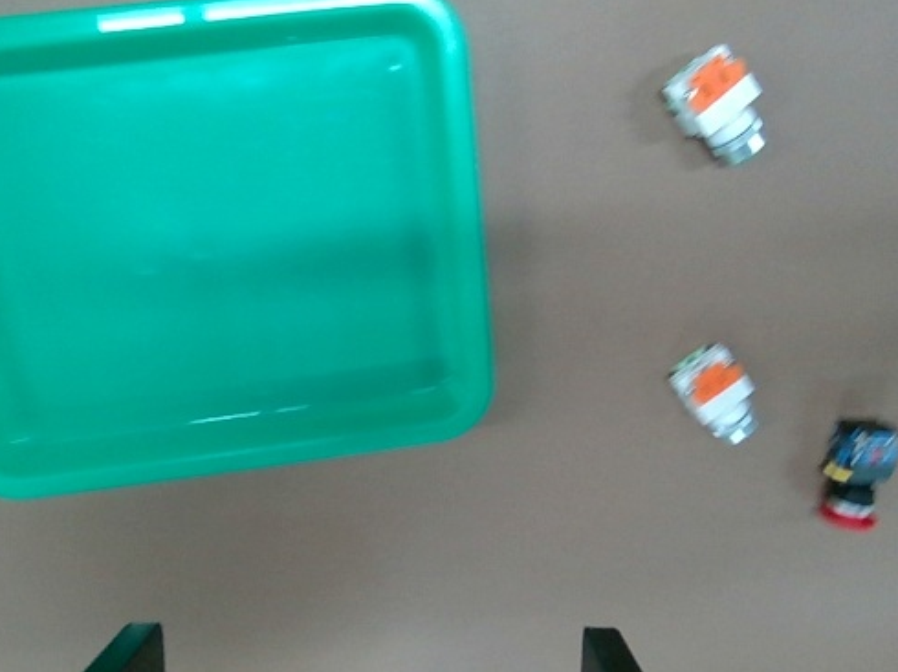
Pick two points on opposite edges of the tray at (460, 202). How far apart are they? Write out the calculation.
Physical span: about 26.5 cm
Edge pixels: (138, 5), (185, 477)
Apparent span = sqrt((185 - 138)^2 + (477 - 5)^2) = 474 px
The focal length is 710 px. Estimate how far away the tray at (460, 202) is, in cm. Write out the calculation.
Distance = focal length * physical span / apparent span = 710 * 26.5 / 474 = 39.7 cm
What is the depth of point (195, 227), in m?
0.416
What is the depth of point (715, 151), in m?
0.420
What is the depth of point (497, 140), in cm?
41.7
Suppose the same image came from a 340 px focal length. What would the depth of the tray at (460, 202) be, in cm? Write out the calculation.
Distance = focal length * physical span / apparent span = 340 * 26.5 / 474 = 19.0 cm
